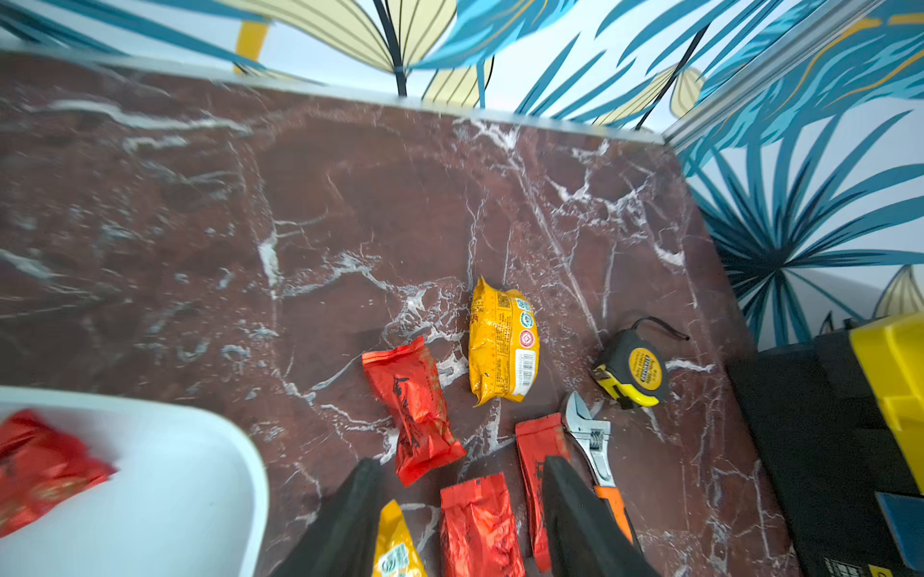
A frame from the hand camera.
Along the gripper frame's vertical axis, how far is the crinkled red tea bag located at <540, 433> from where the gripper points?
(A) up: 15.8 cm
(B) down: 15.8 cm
(B)

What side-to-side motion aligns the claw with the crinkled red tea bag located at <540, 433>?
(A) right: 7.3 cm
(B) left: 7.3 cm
(A)

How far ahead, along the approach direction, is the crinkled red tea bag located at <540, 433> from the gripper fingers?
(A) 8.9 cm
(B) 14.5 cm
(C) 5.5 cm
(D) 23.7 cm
(B)

